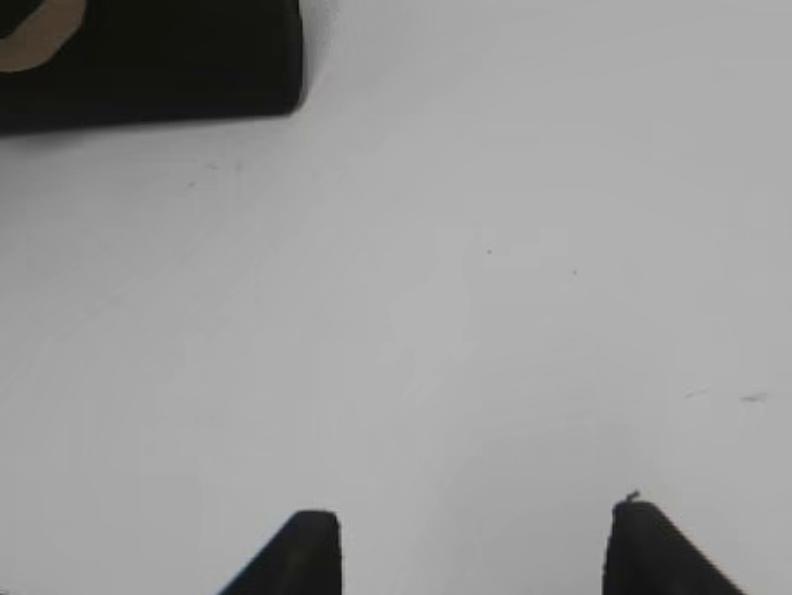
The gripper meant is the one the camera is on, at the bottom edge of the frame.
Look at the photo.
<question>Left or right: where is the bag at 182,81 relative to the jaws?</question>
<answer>Left.</answer>
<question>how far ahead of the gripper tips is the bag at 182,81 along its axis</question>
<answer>Around 304 mm.</answer>
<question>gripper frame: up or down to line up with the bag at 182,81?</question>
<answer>Up.</answer>
